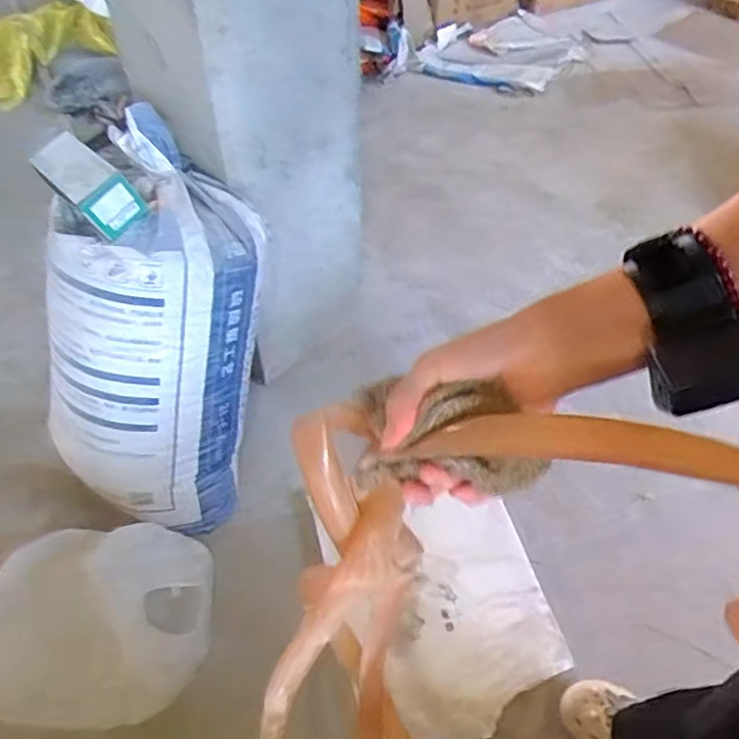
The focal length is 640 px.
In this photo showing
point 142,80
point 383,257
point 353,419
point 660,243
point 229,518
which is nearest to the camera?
point 660,243

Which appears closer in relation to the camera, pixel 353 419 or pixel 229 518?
pixel 353 419

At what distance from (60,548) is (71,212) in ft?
1.763

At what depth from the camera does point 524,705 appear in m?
1.042

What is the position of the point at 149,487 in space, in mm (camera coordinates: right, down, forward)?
(-389, 209, 1136)

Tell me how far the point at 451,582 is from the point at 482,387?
91.0 centimetres

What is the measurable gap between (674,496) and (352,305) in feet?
2.649

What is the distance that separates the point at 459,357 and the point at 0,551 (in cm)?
116.6

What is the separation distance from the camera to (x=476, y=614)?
1133 millimetres

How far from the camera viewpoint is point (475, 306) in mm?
1775

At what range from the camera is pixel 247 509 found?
4.185 ft

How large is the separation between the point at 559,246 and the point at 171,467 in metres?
1.315

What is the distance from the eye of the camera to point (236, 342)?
1.110 m

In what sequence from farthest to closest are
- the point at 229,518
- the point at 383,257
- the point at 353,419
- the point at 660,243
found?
the point at 383,257
the point at 229,518
the point at 353,419
the point at 660,243

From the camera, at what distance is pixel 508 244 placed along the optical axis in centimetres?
188.7

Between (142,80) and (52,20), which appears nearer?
(142,80)

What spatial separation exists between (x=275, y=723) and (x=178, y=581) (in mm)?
606

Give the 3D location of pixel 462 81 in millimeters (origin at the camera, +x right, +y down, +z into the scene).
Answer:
(355, -1096, 2440)

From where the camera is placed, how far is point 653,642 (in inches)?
43.28

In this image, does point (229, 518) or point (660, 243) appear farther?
point (229, 518)

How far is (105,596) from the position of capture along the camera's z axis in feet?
3.377

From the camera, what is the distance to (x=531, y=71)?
2440mm

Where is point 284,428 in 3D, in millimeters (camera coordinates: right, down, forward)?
(-194, 134, 1463)
